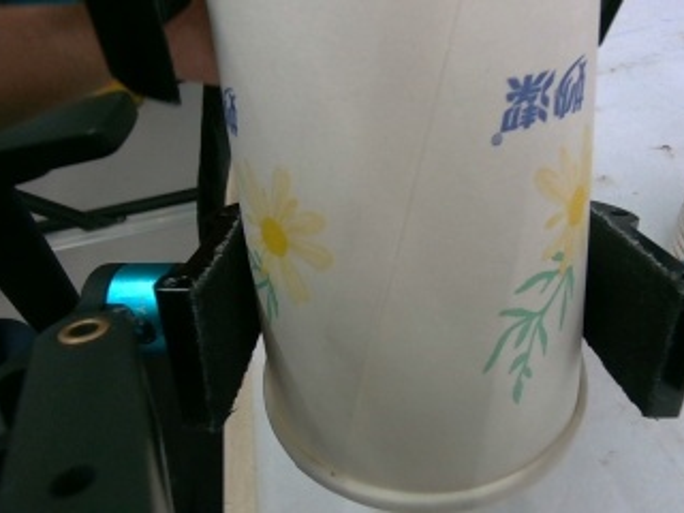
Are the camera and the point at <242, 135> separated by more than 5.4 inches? No.
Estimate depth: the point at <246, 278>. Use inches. About 3.8 inches.
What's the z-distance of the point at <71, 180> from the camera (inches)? About 66.8 inches.
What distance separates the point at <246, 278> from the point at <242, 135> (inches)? About 1.3 inches.
